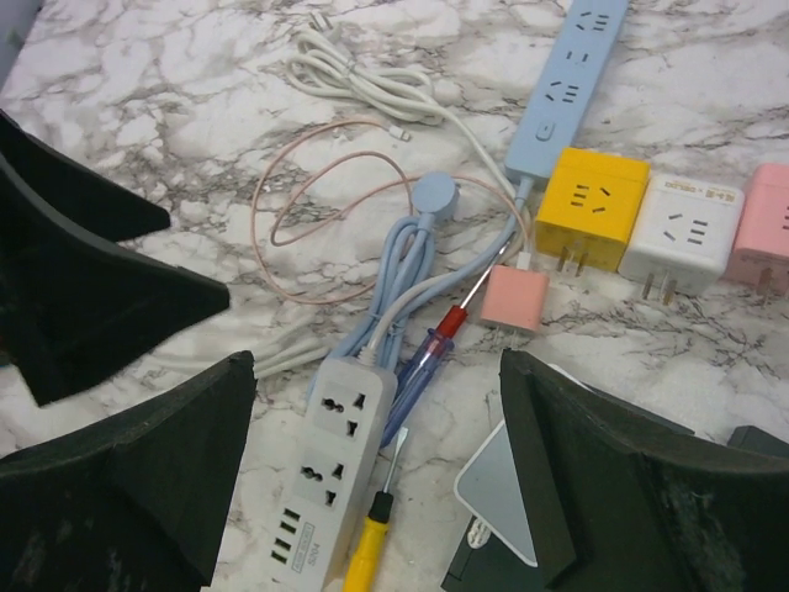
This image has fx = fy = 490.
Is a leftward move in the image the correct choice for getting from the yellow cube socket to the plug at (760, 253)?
no
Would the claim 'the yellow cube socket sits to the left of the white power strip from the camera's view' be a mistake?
yes
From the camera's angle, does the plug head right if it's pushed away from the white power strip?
yes
